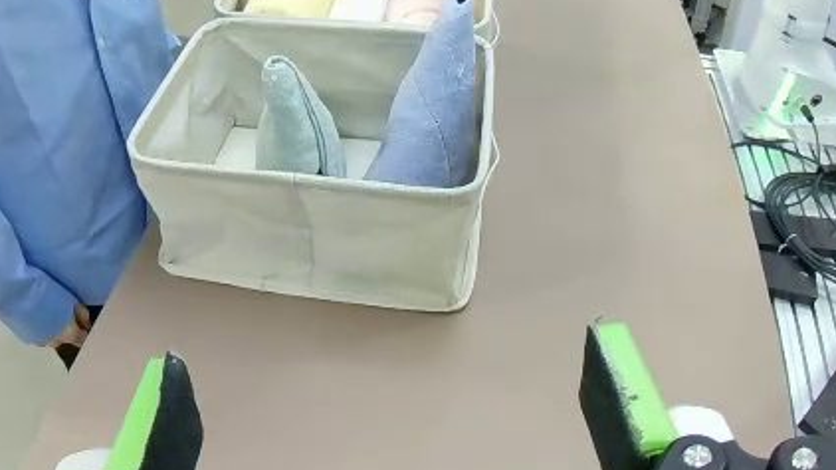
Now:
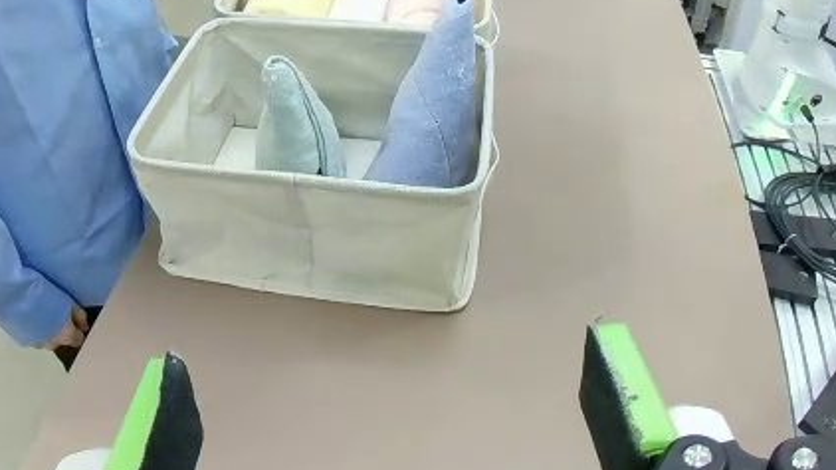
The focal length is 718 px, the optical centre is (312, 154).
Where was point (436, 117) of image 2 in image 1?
[436, 117]
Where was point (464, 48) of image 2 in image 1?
[464, 48]
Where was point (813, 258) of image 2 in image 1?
[813, 258]
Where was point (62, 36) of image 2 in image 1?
[63, 36]
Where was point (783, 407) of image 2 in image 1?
[783, 407]
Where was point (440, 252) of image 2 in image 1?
[441, 252]
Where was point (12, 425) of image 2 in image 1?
[13, 424]
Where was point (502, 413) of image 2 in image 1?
[502, 412]
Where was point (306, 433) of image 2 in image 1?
[306, 432]
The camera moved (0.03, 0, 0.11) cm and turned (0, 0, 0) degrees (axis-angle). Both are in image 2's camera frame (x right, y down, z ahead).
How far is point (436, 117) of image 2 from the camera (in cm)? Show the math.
Same point in image 1: (436, 117)
Lens distortion: small
Without the rotation = (436, 117) rotated by (0, 0, 0) degrees = (436, 117)
Parallax in x = 436 - 436 = 0 px, too small to triangulate
Estimated depth: about 58.3 cm
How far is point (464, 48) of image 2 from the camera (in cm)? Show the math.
Same point in image 1: (464, 48)
Lens distortion: small
Without the rotation = (464, 48) rotated by (0, 0, 0) degrees = (464, 48)
Parallax in x = 464 - 464 = 0 px, too small to triangulate
Estimated depth: about 58.1 cm
